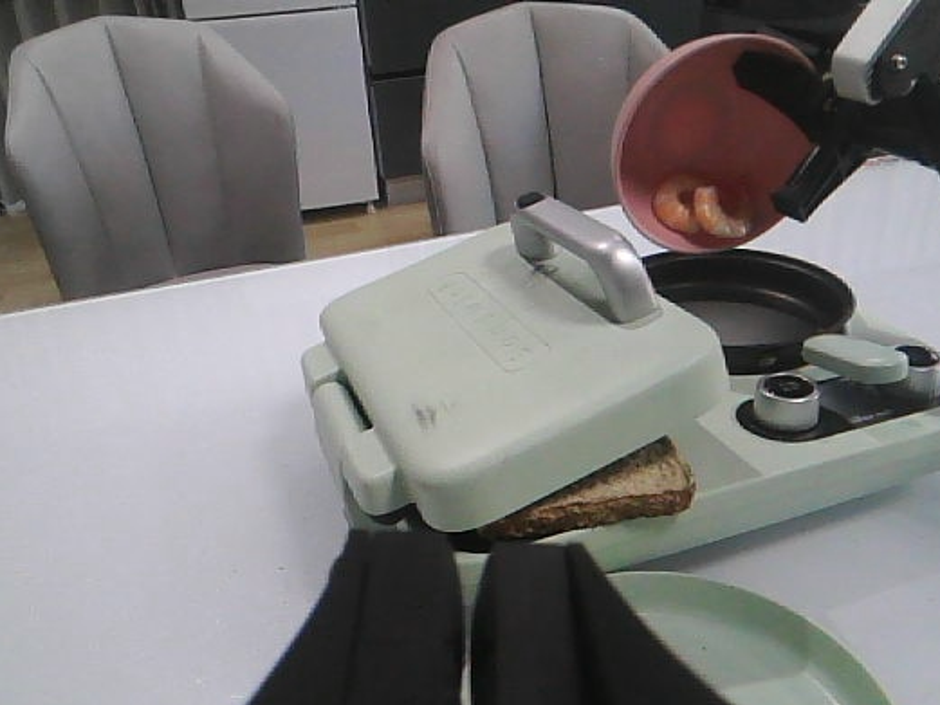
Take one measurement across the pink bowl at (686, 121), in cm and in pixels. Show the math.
Physical span ≈ 12.2 cm
Edges: (706, 249), (716, 36)
Apparent span = √((716 - 706)² + (249 - 36)²) = 213 px
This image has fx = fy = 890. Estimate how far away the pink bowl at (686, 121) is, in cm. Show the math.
Distance = focal length × physical span / apparent span = 890 × 12.2 / 213 = 51.0 cm
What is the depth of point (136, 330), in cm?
78.5
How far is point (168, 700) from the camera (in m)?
0.42
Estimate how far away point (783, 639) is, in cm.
41.3
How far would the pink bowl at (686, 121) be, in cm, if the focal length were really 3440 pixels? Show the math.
Distance = focal length × physical span / apparent span = 3440 × 12.2 / 213 = 197.0 cm
